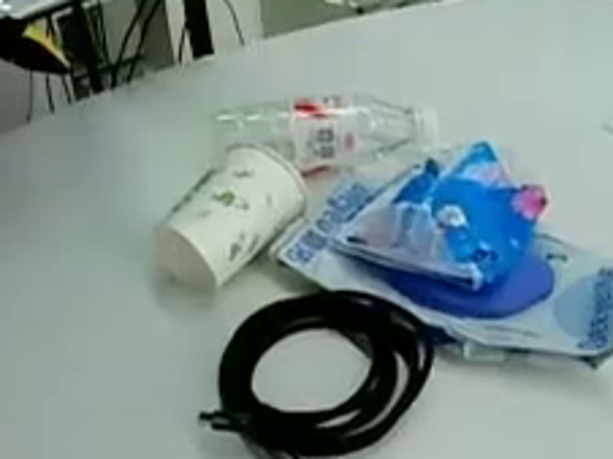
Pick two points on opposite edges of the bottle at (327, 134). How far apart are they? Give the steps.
True span ≈ 5.5 cm
Opposite edges: (322, 98), (333, 168)
Apparent span = √((333 − 322)² + (168 − 98)²) = 71 px
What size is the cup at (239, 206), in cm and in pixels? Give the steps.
True span ≈ 9.9 cm
Opposite edges: (172, 274), (285, 161)
Apparent span = √((285 − 172)² + (274 − 161)²) = 160 px
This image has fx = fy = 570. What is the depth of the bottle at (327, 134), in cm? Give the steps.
Depth = focal length × true span / apparent span = 570 × 5.5 / 71 = 44.2 cm
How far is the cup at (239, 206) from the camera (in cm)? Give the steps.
Depth = focal length × true span / apparent span = 570 × 9.9 / 160 = 35.3 cm
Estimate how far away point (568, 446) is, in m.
0.261
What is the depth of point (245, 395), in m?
0.279
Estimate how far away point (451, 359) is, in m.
0.307
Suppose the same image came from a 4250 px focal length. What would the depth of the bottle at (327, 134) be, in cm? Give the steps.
Depth = focal length × true span / apparent span = 4250 × 5.5 / 71 = 329.2 cm
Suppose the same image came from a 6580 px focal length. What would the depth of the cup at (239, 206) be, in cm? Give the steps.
Depth = focal length × true span / apparent span = 6580 × 9.9 / 160 = 407.1 cm
